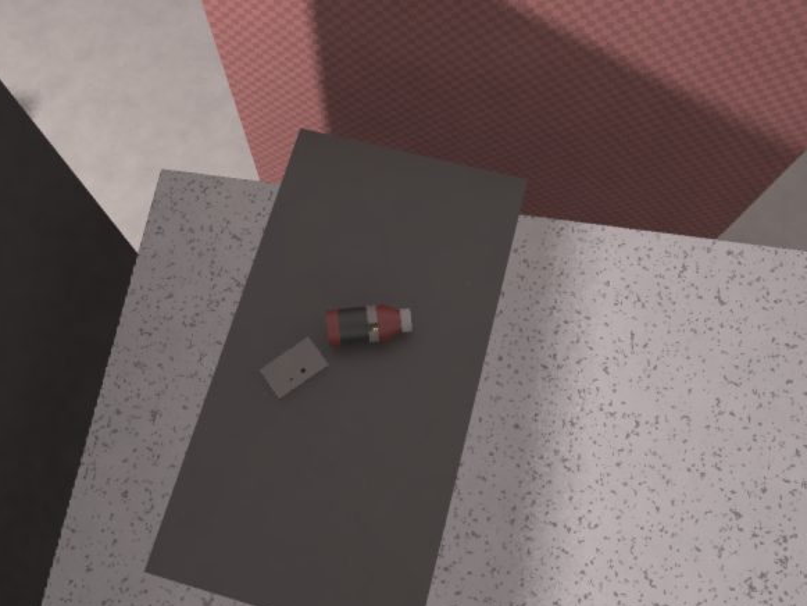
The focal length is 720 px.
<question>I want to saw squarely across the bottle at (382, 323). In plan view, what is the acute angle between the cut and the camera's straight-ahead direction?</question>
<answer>around 7 degrees</answer>
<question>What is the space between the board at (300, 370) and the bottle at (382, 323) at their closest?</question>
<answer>around 1.6 centimeters</answer>
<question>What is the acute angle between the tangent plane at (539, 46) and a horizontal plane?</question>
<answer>around 90 degrees</answer>
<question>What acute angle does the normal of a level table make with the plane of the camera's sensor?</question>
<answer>around 70 degrees</answer>
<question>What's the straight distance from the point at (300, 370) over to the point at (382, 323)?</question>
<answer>around 12.6 centimeters</answer>
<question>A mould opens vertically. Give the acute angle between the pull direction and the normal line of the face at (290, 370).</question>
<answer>around 1 degree</answer>
